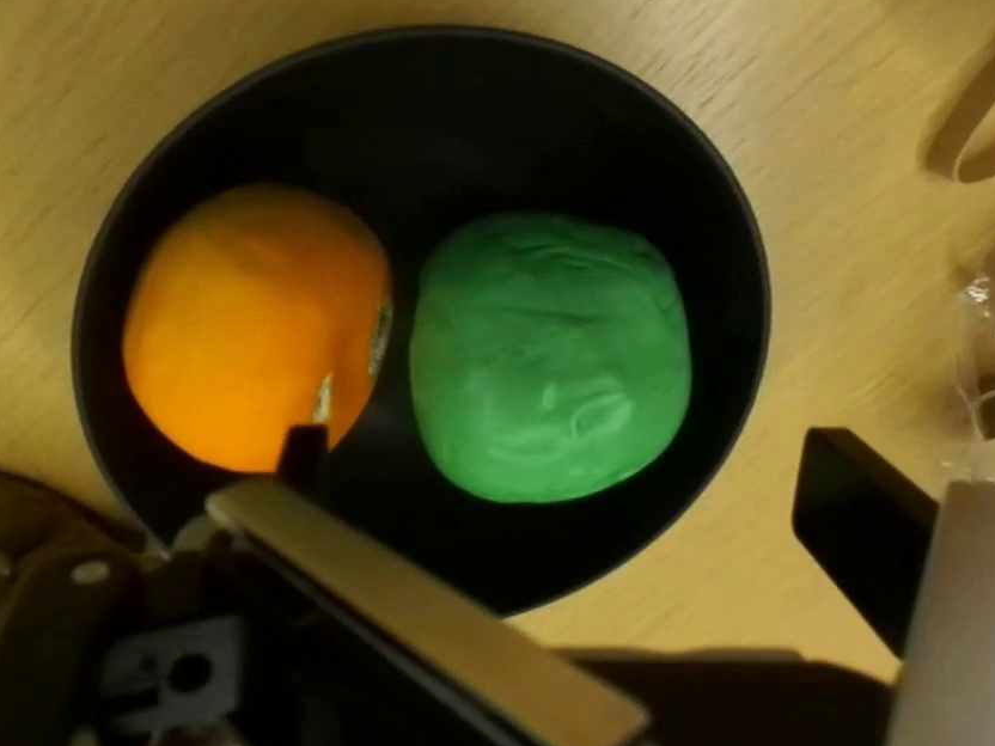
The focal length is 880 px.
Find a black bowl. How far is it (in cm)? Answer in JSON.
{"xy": [441, 123], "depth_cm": 24.5}
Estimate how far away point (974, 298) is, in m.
0.297
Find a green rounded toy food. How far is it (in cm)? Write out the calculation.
Location: (548, 354)
Edge pixels: (550, 214), (550, 501)
Span in pixels = 501 - 214 = 287 px
Real span ≈ 7.3 cm
Distance = focal length × real span / span in pixels = 880 × 7.3 / 287 = 22.4 cm
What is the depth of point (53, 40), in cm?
23.1
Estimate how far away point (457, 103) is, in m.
0.237
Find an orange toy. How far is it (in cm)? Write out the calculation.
Location: (256, 318)
Edge pixels: (216, 464), (296, 191)
Span in pixels = √((296 - 216)² + (464 - 191)²) = 284 px
Real span ≈ 7.1 cm
Distance = focal length × real span / span in pixels = 880 × 7.1 / 284 = 22.0 cm
